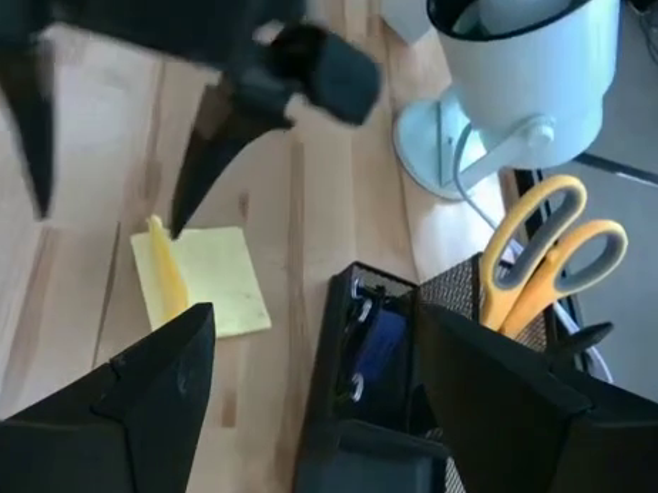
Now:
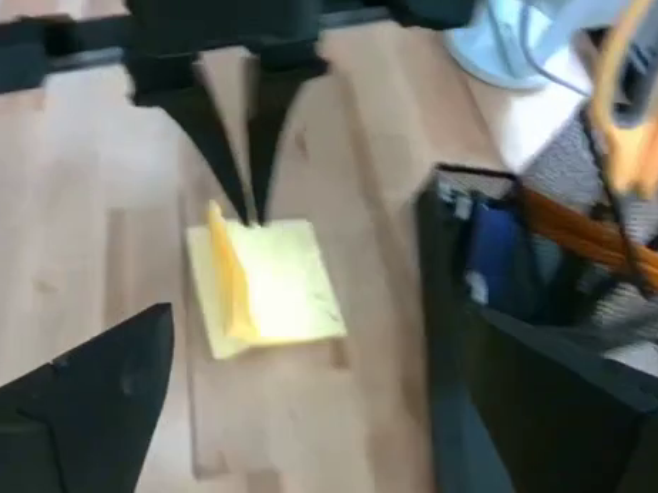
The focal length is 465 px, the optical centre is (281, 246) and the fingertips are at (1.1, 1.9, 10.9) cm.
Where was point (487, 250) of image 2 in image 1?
[375, 347]
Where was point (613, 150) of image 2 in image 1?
[487, 301]
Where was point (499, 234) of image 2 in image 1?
[388, 335]
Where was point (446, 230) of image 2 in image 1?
[346, 324]
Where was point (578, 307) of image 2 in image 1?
[426, 422]
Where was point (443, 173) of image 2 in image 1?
[357, 269]
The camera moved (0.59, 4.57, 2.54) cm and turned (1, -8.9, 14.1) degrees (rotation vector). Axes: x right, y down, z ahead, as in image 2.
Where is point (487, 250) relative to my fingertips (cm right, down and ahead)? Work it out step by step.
Same point in image 1: (375, 347)
Lens distortion: small
Corrected for the turn = (375, 347) rotated by (-1, 8.9, -14.1) degrees = (478, 324)
Parallax in y = 324 - 250 = 74 px
Pixels from centre = 324 - 246 = 78 px
Depth = (focal length · move down - pixels from centre · move ahead) / parallax = (465 · 4.57 - 78 · 2.54) / 74 = (2125.05 - 198.12) / 74 = 1926.93 / 74 = 26.0 cm
Right of the camera = (x - centre x) · depth / focal length = (487 - 281) · 26.0 / 465 = 11.5 cm
Down from the camera = (y - centre y) · depth / focal length = (250 - 246) · 26.0 / 465 = 0.2 cm
From the fingertips = (right, down, depth) - fingertips = (11.5, 0.2, 26.0) - (1.1, 1.9, 10.9) = (10.4, -1.7, 15.1) cm
Would closing now pinch that exact spot? no
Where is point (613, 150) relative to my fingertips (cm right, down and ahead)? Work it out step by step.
Same point in image 1: (487, 301)
Lens distortion: small
Corrected for the turn = (487, 301) rotated by (-1, 8.9, -14.1) degrees = (590, 248)
Parallax in y = 248 - 150 = 98 px
Pixels from centre = 248 - 246 = 2 px
Depth = (focal length · move down - pixels from centre · move ahead) / parallax = (465 · 4.57 - 2 · 2.54) / 98 = (2125.05 - 5.08) / 98 = 2119.97 / 98 = 21.6 cm
Right of the camera ≈ 15.6 cm
Down from the camera ≈ -4.5 cm
From the fingertips = (right, down, depth) - fingertips = (15.6, -4.5, 21.6) - (1.1, 1.9, 10.9) = (14.5, -6.4, 10.7) cm
Would closing now pinch that exact spot? no
